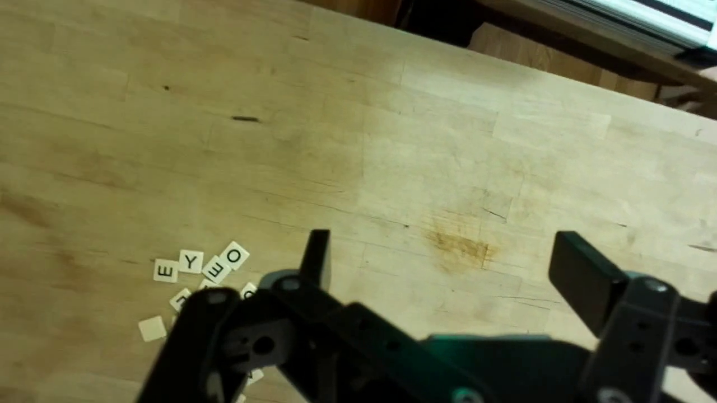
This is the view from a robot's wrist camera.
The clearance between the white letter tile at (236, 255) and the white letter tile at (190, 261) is 1.5 centimeters.
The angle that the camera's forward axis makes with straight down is 6°.
